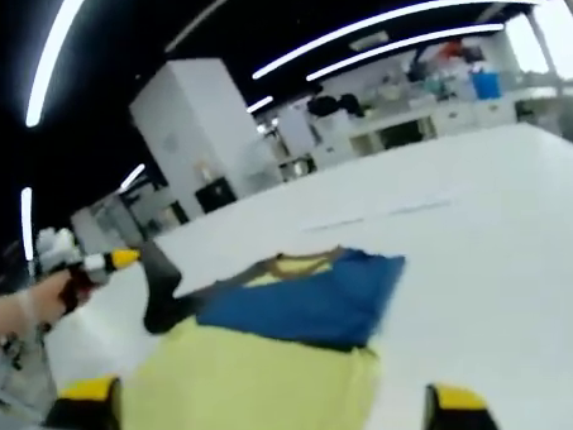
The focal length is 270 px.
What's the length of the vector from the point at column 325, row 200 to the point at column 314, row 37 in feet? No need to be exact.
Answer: 15ft
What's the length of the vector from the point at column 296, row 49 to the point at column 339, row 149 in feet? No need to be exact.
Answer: 10ft
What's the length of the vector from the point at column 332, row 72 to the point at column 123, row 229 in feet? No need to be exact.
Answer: 20ft
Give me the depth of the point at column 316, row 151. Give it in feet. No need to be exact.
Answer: 8ft
